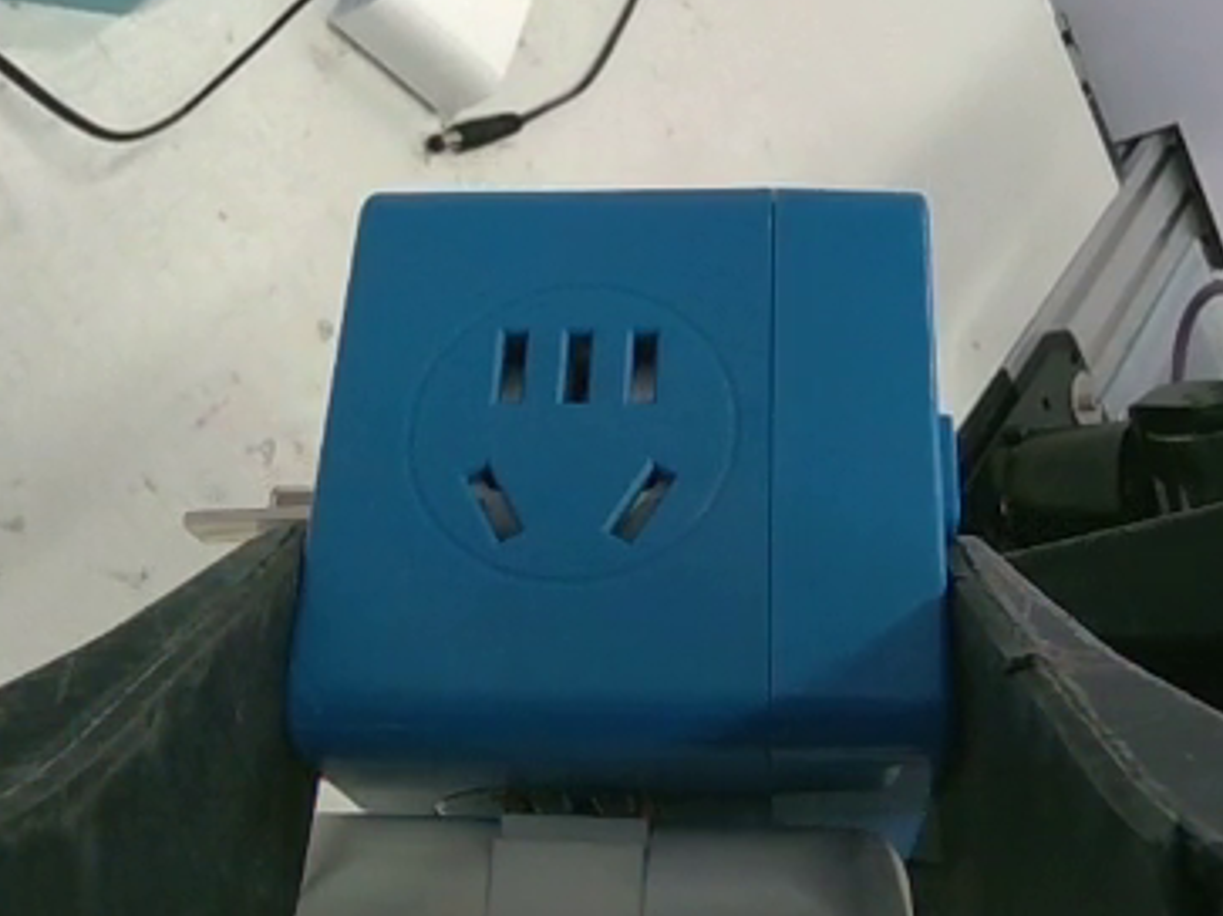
Question: Under the convention that brightness falls off with distance from the lens in a depth image, which object shows up more dimly, the blue cube socket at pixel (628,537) or the white plug block at pixel (429,8)?
Answer: the white plug block

Question: If my eyes are on the blue cube socket and I'm where the camera is, should I glance left or right to spot the white plug block at pixel (429,8)?
Answer: left

Question: If the photo were a map with north at the top, would the white plug block at pixel (429,8) be north of the blue cube socket?
Answer: yes

Question: Which appears later when sweeping across the photo from right to left, the white plug block at pixel (429,8) or the blue cube socket?
Answer: the white plug block

Question: If a torch held at the camera lights two identical objects, which ends up lit more weakly, the blue cube socket or the white plug block at pixel (429,8)?
Answer: the white plug block

